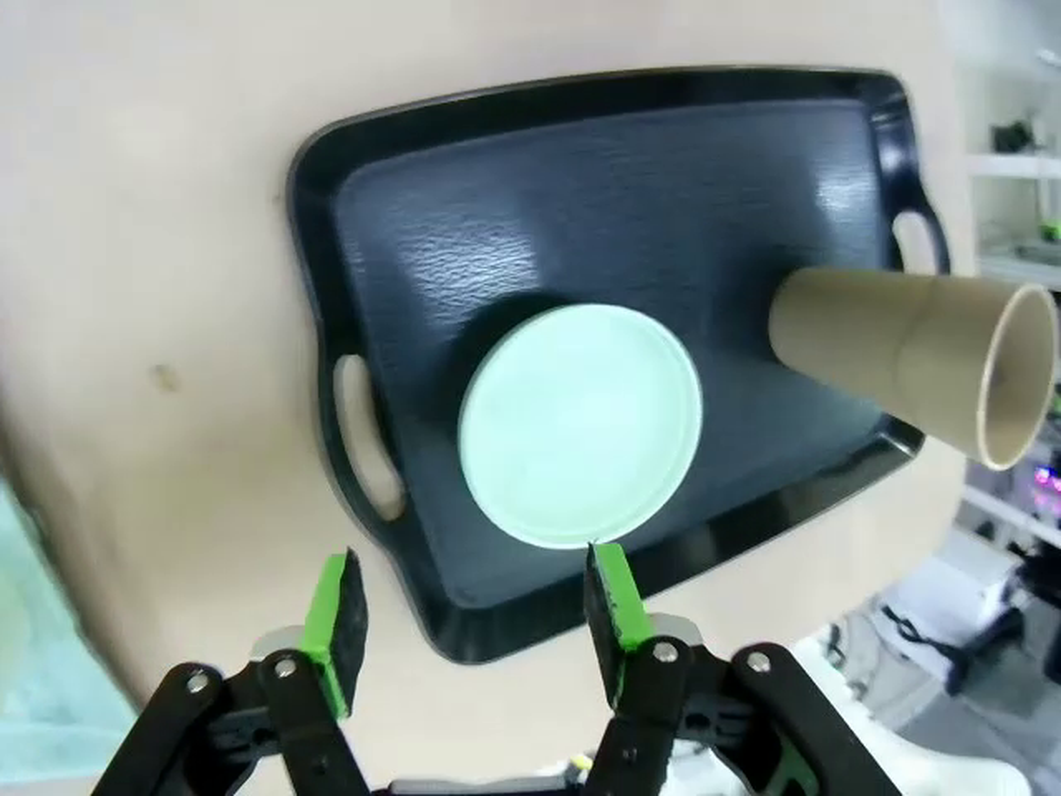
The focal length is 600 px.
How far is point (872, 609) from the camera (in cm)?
198.6
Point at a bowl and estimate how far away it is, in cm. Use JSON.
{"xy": [581, 423], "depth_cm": 27.6}
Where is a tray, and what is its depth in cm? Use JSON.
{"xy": [630, 201], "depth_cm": 30.0}
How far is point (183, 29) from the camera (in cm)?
21.2
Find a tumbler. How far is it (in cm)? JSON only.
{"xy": [881, 355], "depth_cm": 25.1}
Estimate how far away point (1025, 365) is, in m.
0.227
